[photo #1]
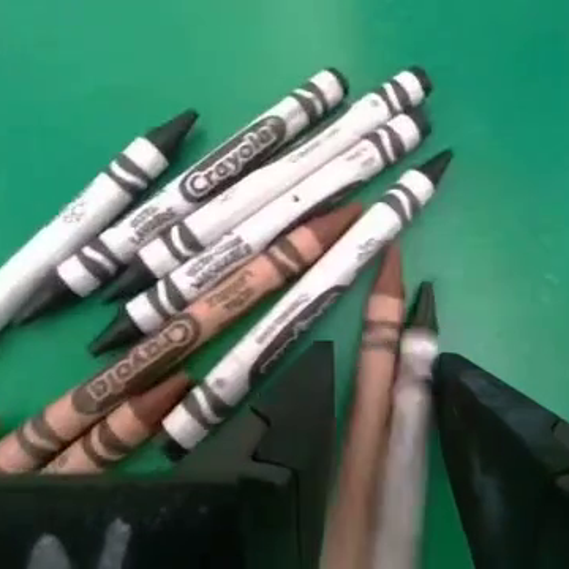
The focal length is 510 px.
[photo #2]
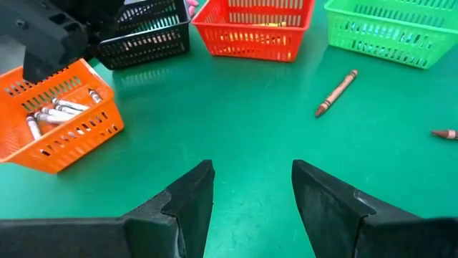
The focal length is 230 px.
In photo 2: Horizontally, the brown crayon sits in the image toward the right.
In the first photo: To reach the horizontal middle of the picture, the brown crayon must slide right.
